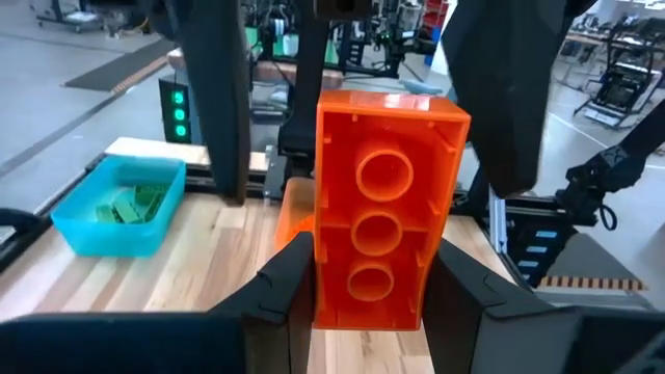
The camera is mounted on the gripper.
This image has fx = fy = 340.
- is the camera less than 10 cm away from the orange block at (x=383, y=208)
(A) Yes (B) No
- A
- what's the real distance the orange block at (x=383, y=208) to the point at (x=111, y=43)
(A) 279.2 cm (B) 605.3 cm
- B
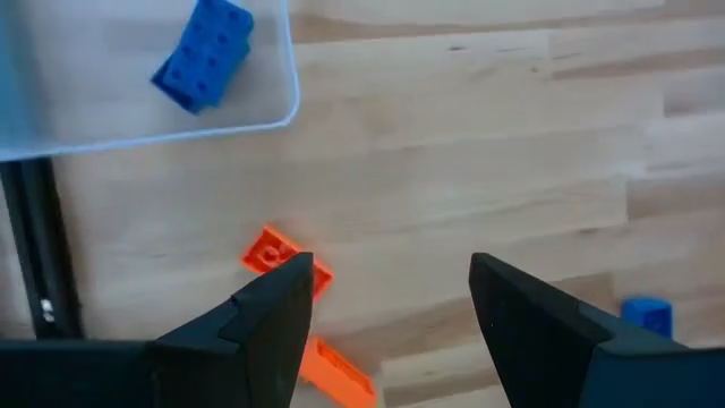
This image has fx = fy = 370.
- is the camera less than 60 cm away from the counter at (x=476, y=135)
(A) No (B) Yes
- B
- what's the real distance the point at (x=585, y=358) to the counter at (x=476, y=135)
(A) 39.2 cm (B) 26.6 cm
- B
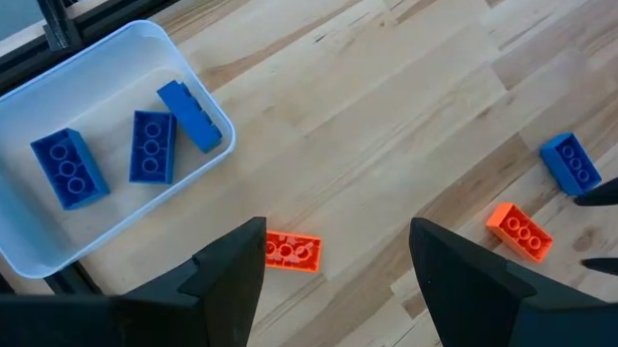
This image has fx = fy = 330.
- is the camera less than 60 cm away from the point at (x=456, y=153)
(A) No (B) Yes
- B
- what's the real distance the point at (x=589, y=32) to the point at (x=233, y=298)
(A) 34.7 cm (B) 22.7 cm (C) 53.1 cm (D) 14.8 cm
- C
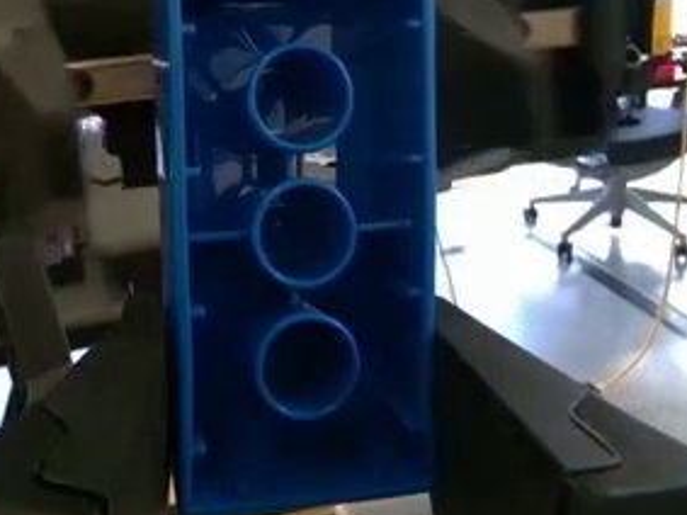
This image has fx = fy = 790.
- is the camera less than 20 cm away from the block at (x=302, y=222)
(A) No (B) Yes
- B
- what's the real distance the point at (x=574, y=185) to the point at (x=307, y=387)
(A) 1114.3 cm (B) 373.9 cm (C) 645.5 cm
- B
